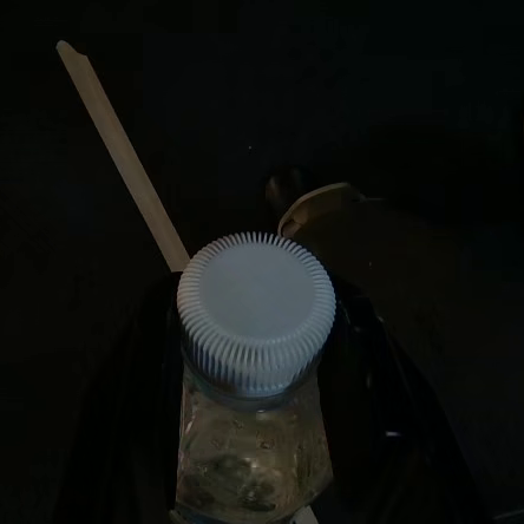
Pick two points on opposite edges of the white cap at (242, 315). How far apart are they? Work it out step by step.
Real span ≈ 2.6 cm
Endpoints: (179, 315), (334, 315)
Span in pixels = 334 - 179 = 155 px
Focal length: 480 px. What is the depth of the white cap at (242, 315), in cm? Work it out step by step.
Depth = focal length × real span / span in pixels = 480 × 2.6 / 155 = 8.1 cm
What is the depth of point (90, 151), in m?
0.573
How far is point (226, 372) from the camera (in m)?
0.076
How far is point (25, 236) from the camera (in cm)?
60.2
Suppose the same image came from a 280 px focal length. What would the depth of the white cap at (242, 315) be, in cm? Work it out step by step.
Depth = focal length × real span / span in pixels = 280 × 2.6 / 155 = 4.7 cm
